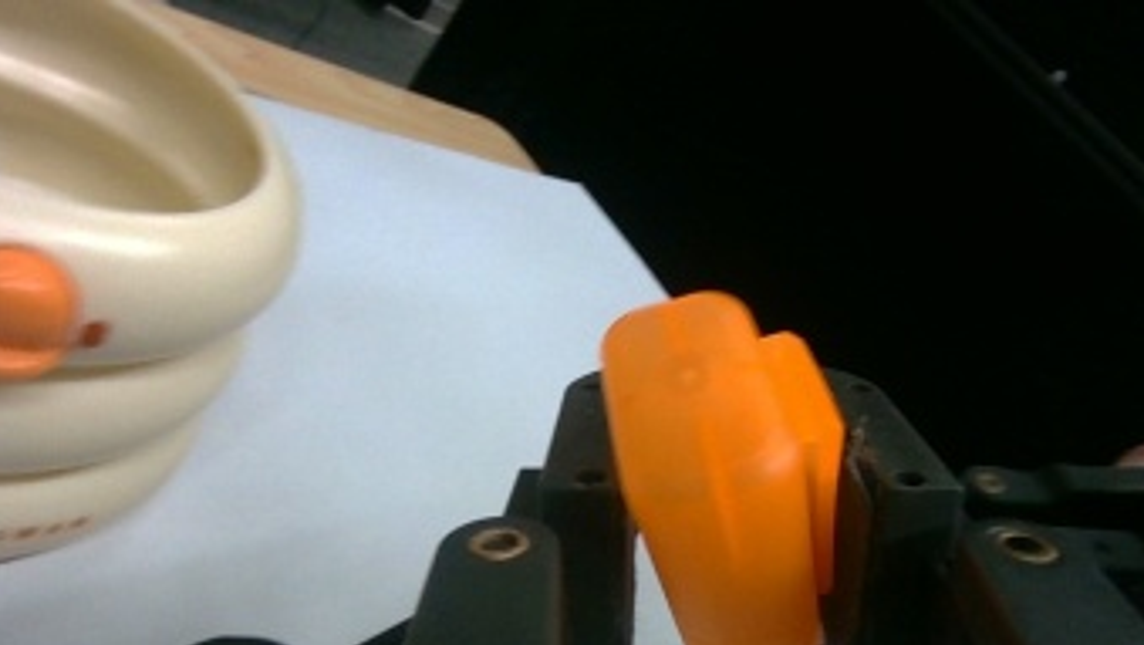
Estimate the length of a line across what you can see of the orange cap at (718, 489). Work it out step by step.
Physical size ≈ 2.4 cm
Edges: (630, 506), (839, 467)
Size in pixels = √((839 − 630)² + (506 − 467)²) = 213 px
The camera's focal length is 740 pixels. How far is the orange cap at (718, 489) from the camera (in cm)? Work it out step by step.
Depth = focal length × physical size ÷ size in pixels = 740 × 2.4 ÷ 213 = 8.3 cm
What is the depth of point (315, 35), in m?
1.871
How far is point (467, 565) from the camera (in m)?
0.067
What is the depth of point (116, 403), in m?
0.145
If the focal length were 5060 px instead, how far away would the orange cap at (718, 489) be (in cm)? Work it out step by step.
Depth = focal length × physical size ÷ size in pixels = 5060 × 2.4 ÷ 213 = 57.0 cm
